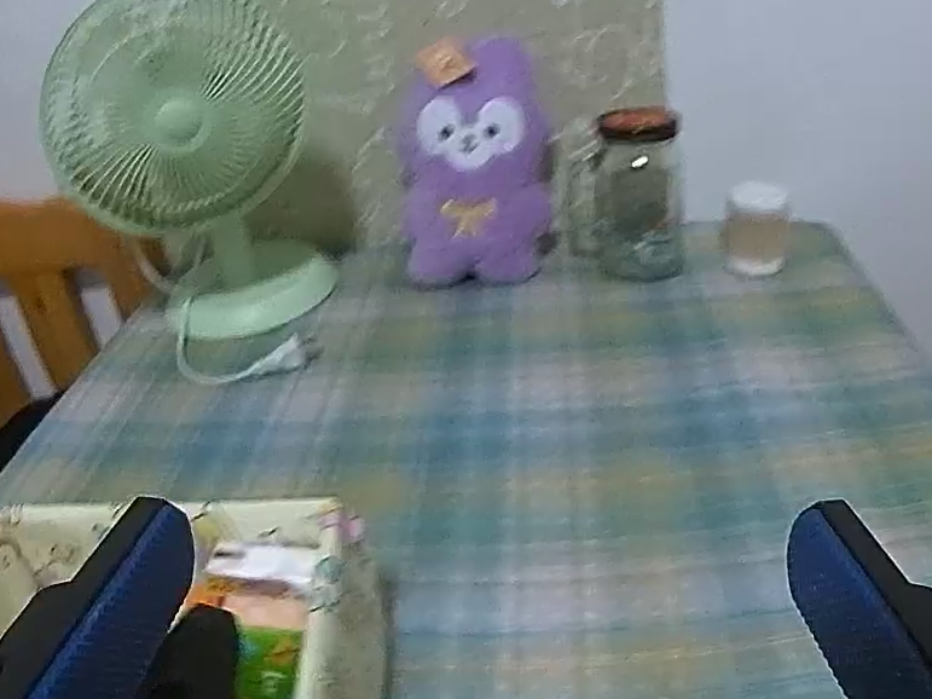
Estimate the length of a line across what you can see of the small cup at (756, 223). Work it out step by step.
True size: about 8.5 cm
Edges: (756, 182), (756, 276)
Size in the image = 276 - 182 = 94 px
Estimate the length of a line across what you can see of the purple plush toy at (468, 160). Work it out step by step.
True size: about 12.7 cm
Edges: (402, 164), (542, 157)
Size in the image = sqrt((542 - 402)^2 + (164 - 157)^2) = 140 px
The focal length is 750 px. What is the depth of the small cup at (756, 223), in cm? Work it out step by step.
Distance from the camera = focal length * true size / size in the image = 750 * 8.5 / 94 = 67.8 cm
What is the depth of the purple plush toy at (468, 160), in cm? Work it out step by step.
Distance from the camera = focal length * true size / size in the image = 750 * 12.7 / 140 = 68.0 cm
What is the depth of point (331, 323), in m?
0.648
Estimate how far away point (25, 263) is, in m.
0.784
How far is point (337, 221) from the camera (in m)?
0.781
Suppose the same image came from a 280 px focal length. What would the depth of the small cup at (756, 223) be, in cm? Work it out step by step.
Distance from the camera = focal length * true size / size in the image = 280 * 8.5 / 94 = 25.3 cm
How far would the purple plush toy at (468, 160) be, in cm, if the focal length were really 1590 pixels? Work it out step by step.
Distance from the camera = focal length * true size / size in the image = 1590 * 12.7 / 140 = 144.2 cm
